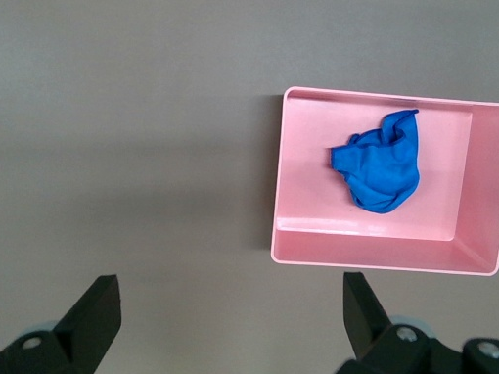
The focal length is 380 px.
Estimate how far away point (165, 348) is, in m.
0.648
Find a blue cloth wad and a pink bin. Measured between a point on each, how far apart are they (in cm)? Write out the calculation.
Blue cloth wad: pixel (379, 163), depth ≈ 56.0 cm
Pink bin: pixel (386, 249), depth ≈ 58.4 cm
Difference in the image plane ≈ 13.6 cm
Depth difference = 58.4 - 56.0 = 2.4 cm
Straight-line distance = √(difference in the image plane² + depth difference²) = √(13.6² + 2.4²) = 13.8 cm
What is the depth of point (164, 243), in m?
0.623
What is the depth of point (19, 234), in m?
0.619
